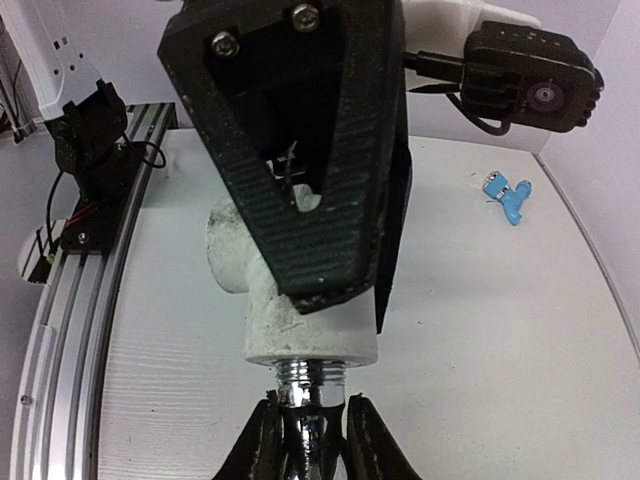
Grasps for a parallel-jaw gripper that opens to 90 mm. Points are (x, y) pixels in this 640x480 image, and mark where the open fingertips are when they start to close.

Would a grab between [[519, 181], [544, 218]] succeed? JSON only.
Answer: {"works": false, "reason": "slips"}

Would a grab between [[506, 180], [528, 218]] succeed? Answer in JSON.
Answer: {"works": true}

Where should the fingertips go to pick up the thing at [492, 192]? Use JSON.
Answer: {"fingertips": [[479, 184], [526, 206]]}

